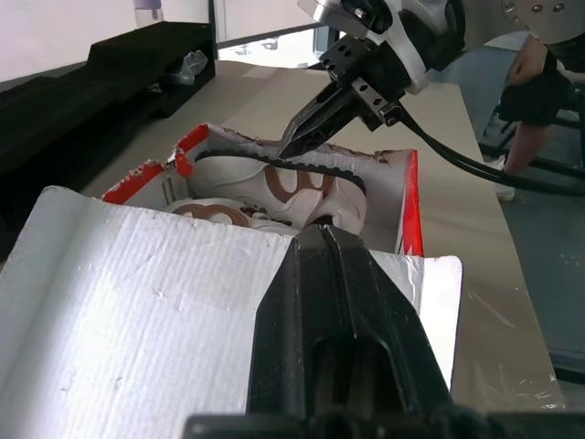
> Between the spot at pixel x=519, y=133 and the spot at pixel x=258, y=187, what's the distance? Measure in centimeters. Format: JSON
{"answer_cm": 114.9}
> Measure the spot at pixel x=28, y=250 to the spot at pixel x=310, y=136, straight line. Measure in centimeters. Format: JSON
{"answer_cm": 18.1}
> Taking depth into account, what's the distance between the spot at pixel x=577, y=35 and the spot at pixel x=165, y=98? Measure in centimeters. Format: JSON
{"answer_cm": 47.4}
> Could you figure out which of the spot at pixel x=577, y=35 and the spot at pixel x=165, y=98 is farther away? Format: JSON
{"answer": "spot at pixel x=165, y=98"}
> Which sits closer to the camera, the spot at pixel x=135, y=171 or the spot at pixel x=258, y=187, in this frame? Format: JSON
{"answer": "spot at pixel x=135, y=171"}
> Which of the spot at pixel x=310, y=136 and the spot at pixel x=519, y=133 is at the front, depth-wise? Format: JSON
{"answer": "spot at pixel x=310, y=136"}
